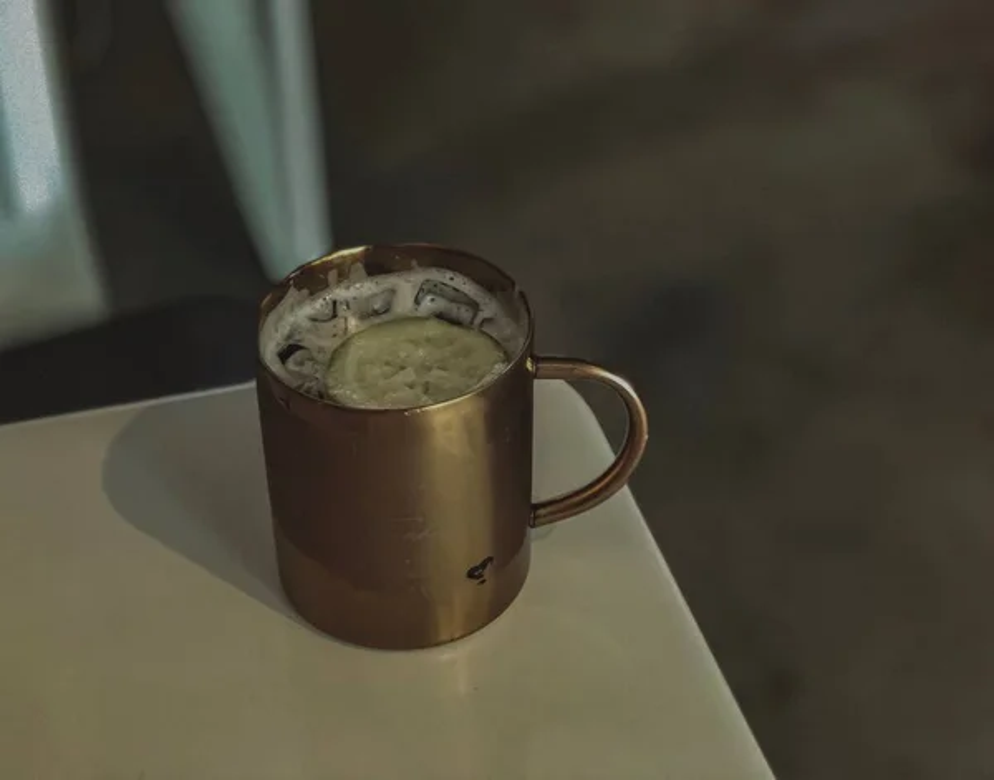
> Looking at this picture, how long is the mug rim at column 405, row 245 in cm? Return JSON.
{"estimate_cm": 8.5}
> Depth of the drink in mug at column 410, row 442 from the viewer in cm? Return JSON.
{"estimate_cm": 56.3}
> Estimate the real-world distance between the mug handle at column 620, row 461 and the mug rim at column 405, row 245. I need it in cm. Return JSON.
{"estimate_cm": 9.8}
> Teleop here, how wide is the mug handle at column 620, row 461 so I can set the jaws in cm? Return JSON.
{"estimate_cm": 4.1}
> What is the distance between the camera and the mug rim at column 405, row 245 in cm? Return JSON.
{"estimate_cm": 62.3}
> Tell me how far into the scene the mug handle at column 620, row 461 sits, measured from the camera. I need it in cm. Return JSON.
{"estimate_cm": 61.2}
